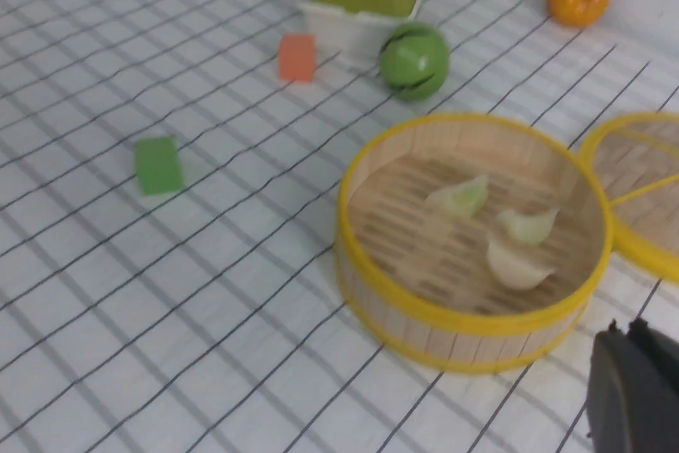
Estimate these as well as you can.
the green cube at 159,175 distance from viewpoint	51.6 cm
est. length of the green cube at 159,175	5.2 cm
